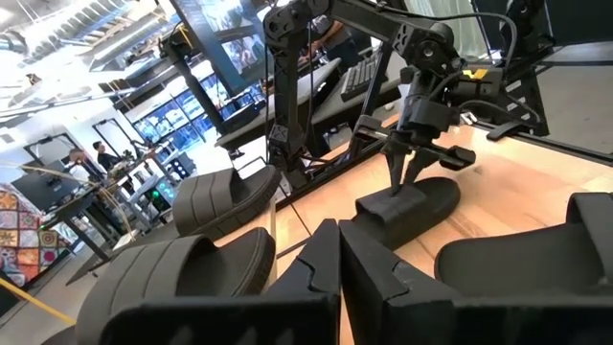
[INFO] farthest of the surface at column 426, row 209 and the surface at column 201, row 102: The surface at column 201, row 102
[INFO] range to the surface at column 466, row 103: 44.2 centimeters
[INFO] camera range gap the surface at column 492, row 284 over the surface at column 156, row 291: 5.1 centimeters
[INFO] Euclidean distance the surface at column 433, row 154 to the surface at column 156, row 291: 39.3 centimeters
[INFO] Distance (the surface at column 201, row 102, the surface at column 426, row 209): 105.1 centimeters
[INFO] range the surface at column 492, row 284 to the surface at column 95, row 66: 617.0 centimeters
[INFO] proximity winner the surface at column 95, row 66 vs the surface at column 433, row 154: The surface at column 433, row 154
